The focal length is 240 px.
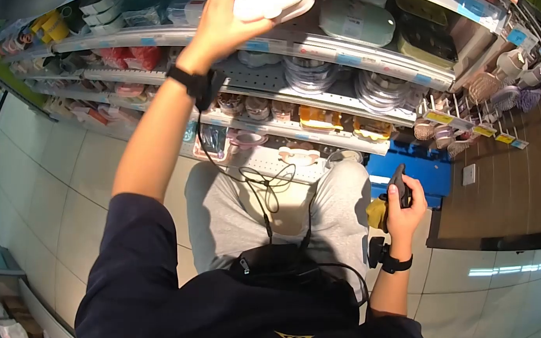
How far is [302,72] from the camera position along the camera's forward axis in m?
0.553

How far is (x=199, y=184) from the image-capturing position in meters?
0.629

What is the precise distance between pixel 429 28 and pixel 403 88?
6.82 inches

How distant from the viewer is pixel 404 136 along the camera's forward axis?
3.334ft

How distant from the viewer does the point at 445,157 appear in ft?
3.299

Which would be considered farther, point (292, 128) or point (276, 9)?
point (292, 128)

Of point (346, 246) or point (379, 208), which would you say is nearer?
point (379, 208)

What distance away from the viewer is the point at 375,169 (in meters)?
1.054

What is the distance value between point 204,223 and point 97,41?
58.2 centimetres

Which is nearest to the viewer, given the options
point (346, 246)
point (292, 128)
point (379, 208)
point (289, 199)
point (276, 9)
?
point (276, 9)

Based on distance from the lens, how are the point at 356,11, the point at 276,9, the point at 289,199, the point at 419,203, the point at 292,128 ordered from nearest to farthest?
the point at 276,9, the point at 356,11, the point at 419,203, the point at 292,128, the point at 289,199

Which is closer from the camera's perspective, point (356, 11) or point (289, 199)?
point (356, 11)

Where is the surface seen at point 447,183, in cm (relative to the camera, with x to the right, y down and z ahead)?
(91.5, 9.7, 100.1)

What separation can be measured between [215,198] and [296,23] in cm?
45.3

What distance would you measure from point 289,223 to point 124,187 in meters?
0.979

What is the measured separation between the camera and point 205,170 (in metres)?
0.656

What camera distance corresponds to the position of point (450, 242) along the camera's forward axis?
2.985 feet

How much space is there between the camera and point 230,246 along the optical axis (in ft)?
1.817

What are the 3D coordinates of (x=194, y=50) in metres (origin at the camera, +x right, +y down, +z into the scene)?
(-0.107, -0.161, 0.292)

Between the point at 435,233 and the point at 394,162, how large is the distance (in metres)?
0.474

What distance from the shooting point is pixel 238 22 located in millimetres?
288

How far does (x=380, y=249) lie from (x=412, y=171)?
2.543 ft

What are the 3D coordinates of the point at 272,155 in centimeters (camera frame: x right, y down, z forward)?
(0.9, -6.1, 111.1)
